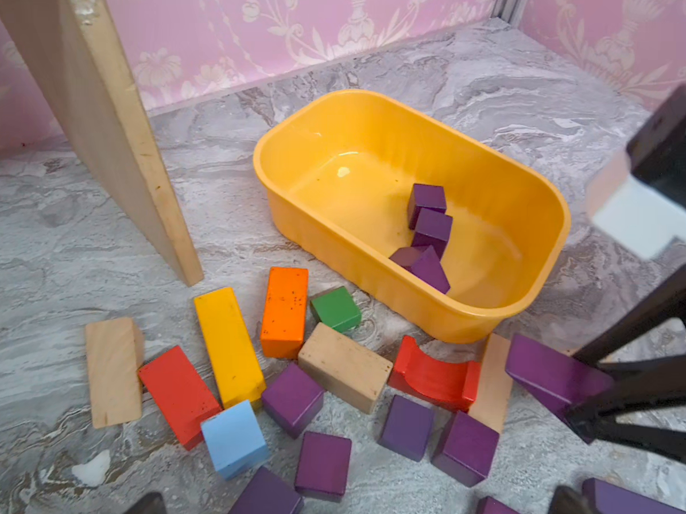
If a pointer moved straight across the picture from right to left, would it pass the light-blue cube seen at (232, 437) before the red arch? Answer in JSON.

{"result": "no"}

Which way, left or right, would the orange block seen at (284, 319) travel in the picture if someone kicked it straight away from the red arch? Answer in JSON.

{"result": "left"}

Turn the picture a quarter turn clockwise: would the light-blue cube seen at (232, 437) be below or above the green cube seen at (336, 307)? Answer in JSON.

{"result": "above"}

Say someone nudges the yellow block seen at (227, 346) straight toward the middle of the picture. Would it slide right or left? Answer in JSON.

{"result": "right"}

